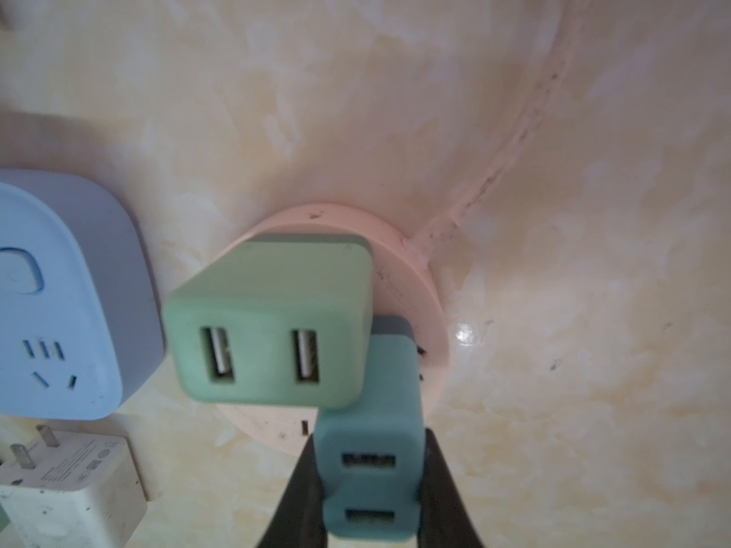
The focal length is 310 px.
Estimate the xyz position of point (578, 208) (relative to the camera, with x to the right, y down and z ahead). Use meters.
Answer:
(0.081, -0.023, 0.116)

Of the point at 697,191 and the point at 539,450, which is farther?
the point at 539,450

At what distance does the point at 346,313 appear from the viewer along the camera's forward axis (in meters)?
0.06

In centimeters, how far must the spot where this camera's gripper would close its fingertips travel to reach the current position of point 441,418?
7.9

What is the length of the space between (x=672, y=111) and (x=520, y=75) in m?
0.05

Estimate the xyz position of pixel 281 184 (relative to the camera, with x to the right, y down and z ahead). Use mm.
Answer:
(-33, -33, 120)

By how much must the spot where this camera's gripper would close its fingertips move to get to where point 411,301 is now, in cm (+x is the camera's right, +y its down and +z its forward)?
(1.6, -4.2, 0.9)

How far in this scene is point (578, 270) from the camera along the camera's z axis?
4.92 inches

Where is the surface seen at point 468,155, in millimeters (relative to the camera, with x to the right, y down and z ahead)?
(38, -40, 112)

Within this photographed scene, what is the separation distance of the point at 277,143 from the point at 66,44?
0.08m

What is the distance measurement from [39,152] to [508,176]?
7.14 inches

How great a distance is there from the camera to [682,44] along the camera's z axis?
0.10m

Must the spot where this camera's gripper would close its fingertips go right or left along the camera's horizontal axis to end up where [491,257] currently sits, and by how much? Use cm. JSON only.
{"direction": "right", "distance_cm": 5.2}

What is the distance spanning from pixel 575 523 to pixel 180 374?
0.24 metres

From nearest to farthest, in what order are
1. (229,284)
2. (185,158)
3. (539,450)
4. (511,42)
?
1. (229,284)
2. (511,42)
3. (185,158)
4. (539,450)

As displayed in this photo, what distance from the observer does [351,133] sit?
11.2 centimetres

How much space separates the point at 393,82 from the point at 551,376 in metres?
0.14

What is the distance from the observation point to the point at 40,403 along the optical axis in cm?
13.2

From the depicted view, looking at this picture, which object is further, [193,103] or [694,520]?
[694,520]

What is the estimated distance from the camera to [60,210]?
106mm

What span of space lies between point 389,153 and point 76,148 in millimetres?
121

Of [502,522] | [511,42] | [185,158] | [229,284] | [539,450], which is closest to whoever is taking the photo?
[229,284]

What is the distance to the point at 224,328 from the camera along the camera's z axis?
0.06 m

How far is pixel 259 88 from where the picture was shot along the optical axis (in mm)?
108

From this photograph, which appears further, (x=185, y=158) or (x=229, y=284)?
(x=185, y=158)

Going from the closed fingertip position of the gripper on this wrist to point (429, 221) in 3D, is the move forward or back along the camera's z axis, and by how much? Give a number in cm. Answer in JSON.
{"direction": "forward", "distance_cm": 2.7}

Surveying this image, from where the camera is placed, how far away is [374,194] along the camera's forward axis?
0.12 m
